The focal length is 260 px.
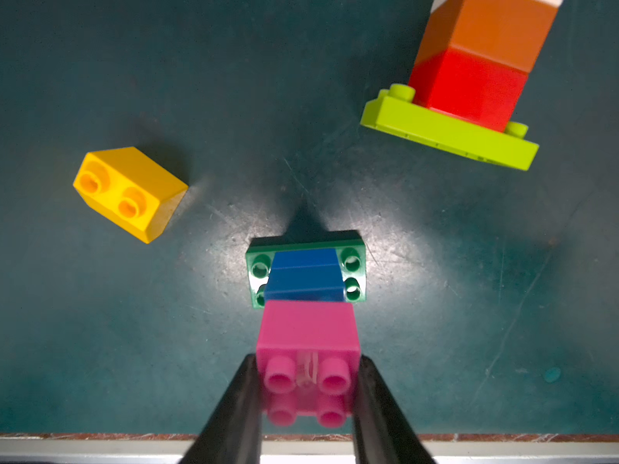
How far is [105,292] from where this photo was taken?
152 mm

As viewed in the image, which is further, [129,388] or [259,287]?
[129,388]

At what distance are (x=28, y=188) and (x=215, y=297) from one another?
10.7 cm

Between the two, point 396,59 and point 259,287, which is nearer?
point 396,59

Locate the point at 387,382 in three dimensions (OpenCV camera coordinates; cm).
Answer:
(5.2, 9.4, 17.5)

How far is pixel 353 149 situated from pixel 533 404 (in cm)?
20.8

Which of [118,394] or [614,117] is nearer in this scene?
[614,117]

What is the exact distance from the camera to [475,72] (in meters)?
0.088

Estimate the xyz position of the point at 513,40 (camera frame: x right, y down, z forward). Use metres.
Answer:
(0.068, -0.060, 0.085)

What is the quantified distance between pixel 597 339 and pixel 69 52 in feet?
1.051

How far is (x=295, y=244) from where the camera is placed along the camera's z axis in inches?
5.51

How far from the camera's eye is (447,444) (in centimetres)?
19.9

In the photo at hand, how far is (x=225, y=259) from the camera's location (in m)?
0.145

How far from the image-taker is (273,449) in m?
0.198

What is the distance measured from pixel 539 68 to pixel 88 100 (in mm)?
204

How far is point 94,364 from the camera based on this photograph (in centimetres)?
16.9

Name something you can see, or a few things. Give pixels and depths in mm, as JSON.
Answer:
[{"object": "pink brick", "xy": [305, 330], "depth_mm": 83}, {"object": "blue brick", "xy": [305, 278], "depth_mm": 106}, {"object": "loose yellow brick", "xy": [130, 193], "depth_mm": 106}, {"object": "green plate", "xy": [259, 268], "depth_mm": 138}]

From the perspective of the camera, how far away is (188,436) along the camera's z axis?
194mm
